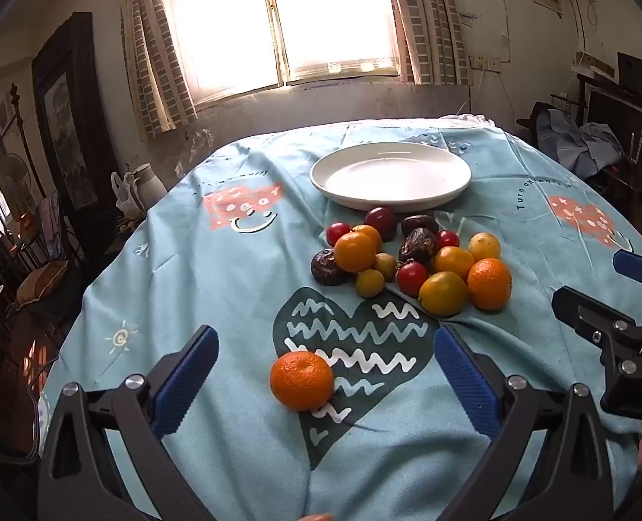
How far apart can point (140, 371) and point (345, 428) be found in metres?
0.199

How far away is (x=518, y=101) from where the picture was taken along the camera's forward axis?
0.937 m

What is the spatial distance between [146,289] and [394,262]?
301 mm

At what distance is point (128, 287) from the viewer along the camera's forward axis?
29.6cm

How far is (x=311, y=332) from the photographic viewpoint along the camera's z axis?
22.1 cm

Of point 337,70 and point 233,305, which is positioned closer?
point 233,305

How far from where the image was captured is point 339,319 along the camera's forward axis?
0.748 feet

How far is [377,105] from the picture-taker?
1088 mm

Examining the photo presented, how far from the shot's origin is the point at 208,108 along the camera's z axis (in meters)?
1.086

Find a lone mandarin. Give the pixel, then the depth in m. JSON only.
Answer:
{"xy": [302, 381], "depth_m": 0.158}

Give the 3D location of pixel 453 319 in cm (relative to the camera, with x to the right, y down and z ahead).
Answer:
(11.0, 5.0, 19.8)

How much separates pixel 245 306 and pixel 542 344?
27.7 centimetres

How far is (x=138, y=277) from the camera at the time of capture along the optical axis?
0.308 meters

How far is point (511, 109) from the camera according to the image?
976 mm

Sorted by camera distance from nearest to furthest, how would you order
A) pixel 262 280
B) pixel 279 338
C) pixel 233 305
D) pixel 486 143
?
pixel 279 338 < pixel 233 305 < pixel 262 280 < pixel 486 143

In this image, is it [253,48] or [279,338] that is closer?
[279,338]

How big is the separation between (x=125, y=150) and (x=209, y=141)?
0.648 metres

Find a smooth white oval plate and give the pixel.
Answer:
[325, 180]

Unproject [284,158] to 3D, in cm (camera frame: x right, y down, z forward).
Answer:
(-8.1, -22.5, 54.9)
